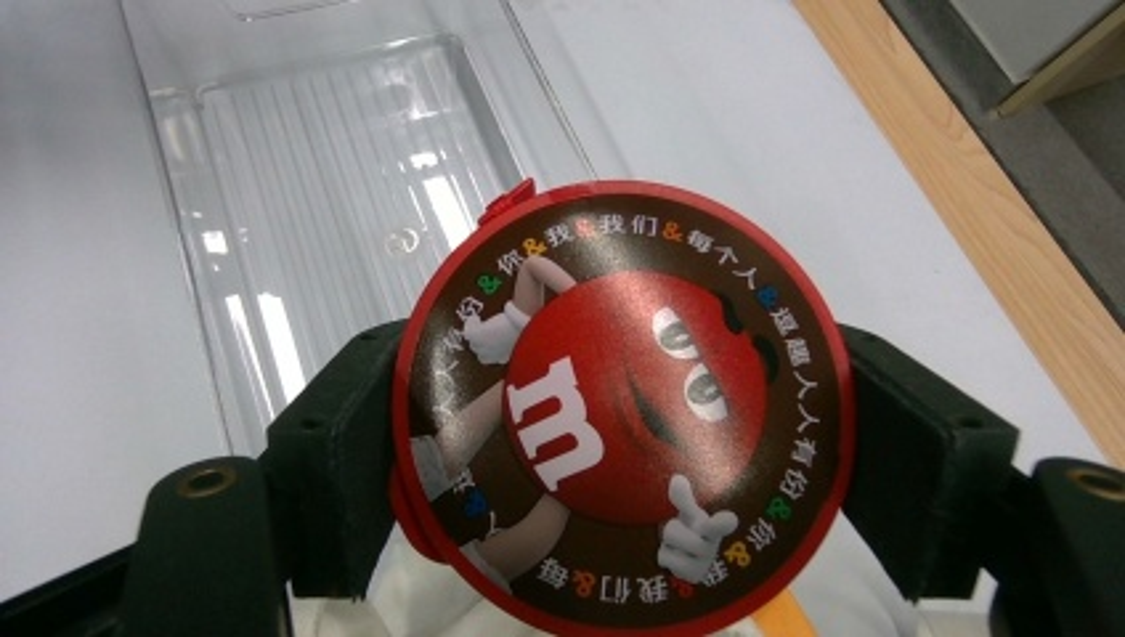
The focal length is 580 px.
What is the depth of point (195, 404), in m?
0.25
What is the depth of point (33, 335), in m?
0.25
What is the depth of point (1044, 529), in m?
0.06
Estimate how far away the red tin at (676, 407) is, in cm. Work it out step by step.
True size ~ 6.5 cm
Edges: (394, 407), (850, 407)
Size in pixels = 850 - 394 = 456 px
Distance from the camera = focal length * true size / size in pixels = 580 * 6.5 / 456 = 8.3 cm
